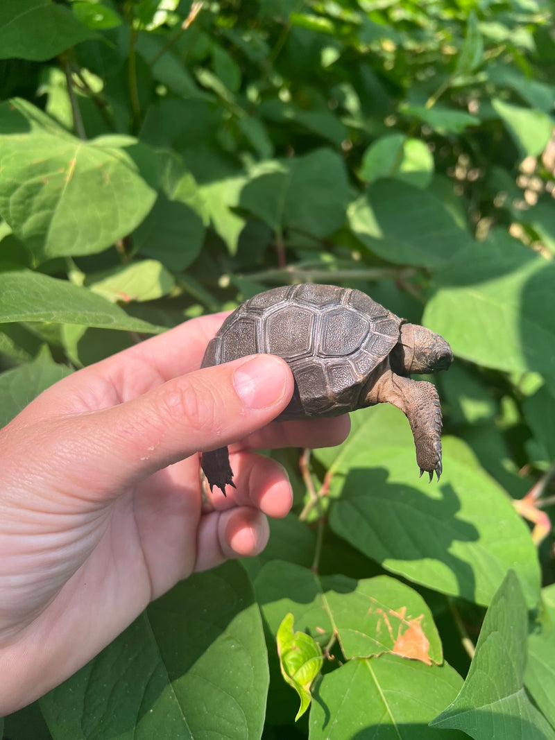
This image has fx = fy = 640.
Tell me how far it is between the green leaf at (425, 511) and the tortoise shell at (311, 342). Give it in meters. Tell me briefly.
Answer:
The green leaf at (425, 511) and the tortoise shell at (311, 342) sit about 0.08m from each other.
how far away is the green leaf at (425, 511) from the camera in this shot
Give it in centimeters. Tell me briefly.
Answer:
From the lens, the green leaf at (425, 511) is about 23cm away.
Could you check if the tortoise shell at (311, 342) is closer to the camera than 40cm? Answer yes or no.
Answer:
Yes.
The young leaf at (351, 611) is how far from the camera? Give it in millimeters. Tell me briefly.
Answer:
From where the picture was taken, the young leaf at (351, 611) is about 212mm away.
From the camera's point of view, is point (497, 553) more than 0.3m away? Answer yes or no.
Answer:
No.
